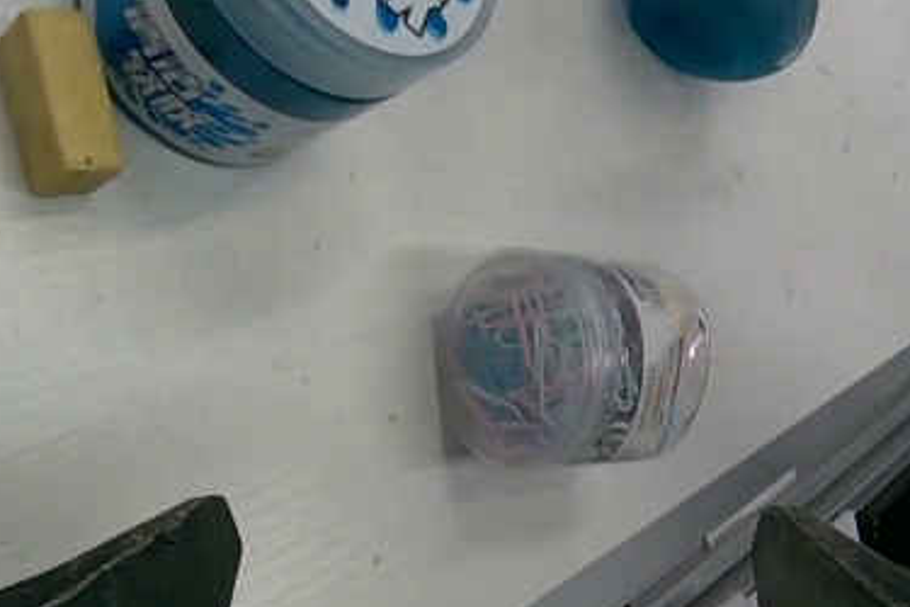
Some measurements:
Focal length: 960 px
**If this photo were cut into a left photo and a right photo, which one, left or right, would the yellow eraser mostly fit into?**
Left.

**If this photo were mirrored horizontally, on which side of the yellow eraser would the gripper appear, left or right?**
Left.

